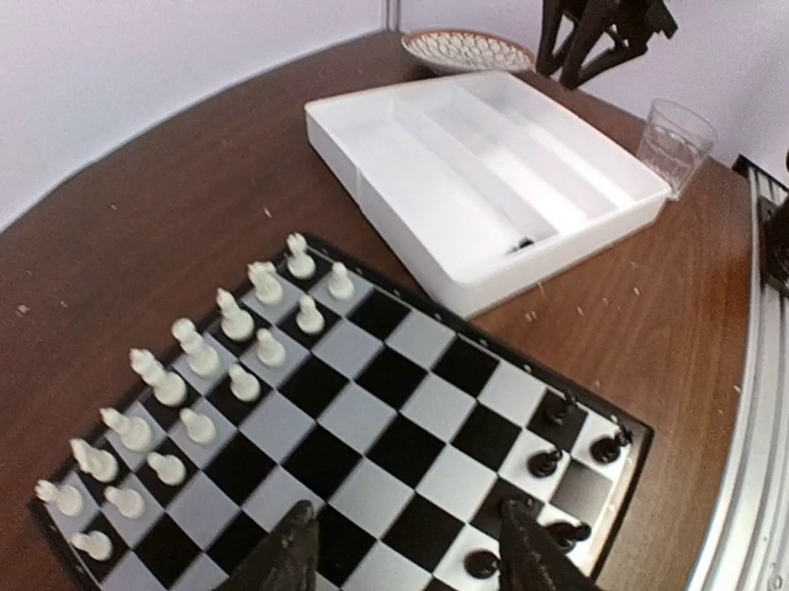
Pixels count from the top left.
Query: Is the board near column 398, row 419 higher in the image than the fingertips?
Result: yes
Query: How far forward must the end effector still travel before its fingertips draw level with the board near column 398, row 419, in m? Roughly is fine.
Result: about 0.11 m
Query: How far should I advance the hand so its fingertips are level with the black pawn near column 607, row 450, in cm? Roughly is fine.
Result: about 9 cm
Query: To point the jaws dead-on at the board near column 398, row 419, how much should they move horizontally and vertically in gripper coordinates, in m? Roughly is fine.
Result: left: 0.01 m, down: 0.06 m
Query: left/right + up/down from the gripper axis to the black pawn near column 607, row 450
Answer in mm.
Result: right: 110 mm, down: 68 mm
